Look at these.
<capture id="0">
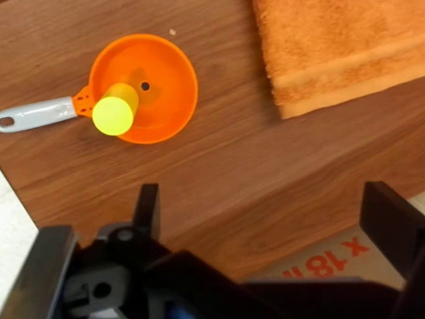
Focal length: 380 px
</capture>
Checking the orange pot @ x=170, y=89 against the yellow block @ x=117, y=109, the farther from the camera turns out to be the orange pot.
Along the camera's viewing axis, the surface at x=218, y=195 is 38 cm out.
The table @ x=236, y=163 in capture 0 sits 38 cm from the camera.
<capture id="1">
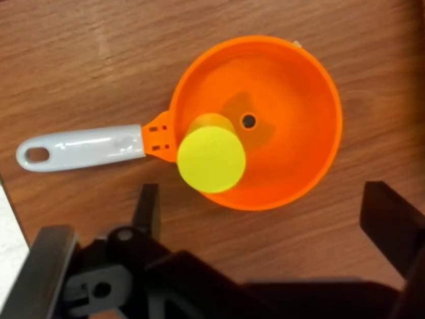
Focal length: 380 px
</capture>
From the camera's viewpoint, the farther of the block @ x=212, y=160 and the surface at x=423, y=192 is the surface at x=423, y=192.
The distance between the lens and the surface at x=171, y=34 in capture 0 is 32 cm.
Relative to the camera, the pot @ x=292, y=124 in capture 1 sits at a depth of 22 cm.
